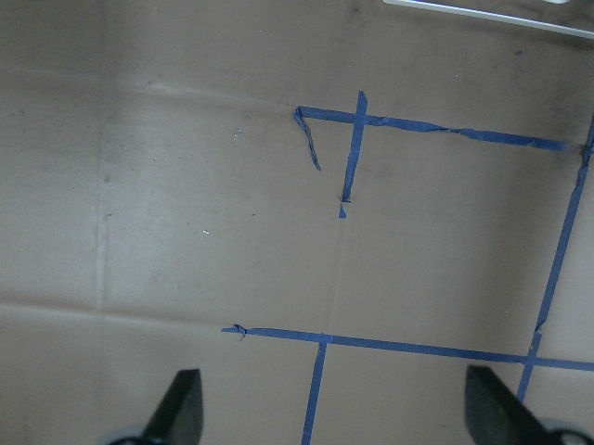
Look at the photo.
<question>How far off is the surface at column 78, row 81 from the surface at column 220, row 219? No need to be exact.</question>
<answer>It comes to 19 cm.</answer>
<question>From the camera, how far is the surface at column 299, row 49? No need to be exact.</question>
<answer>I'd say 41 cm.</answer>
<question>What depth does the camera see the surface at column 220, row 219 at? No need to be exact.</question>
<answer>Maybe 45 cm.</answer>
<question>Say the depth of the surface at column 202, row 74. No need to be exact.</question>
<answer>Approximately 42 cm.</answer>
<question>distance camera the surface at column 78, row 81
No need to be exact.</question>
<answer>It's 41 cm away.</answer>
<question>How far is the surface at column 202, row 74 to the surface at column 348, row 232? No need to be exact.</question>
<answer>21 cm</answer>
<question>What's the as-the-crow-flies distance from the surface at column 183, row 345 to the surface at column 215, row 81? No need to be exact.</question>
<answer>It's about 28 cm.</answer>
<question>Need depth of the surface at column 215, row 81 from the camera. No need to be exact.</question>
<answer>Depth: 42 cm.</answer>
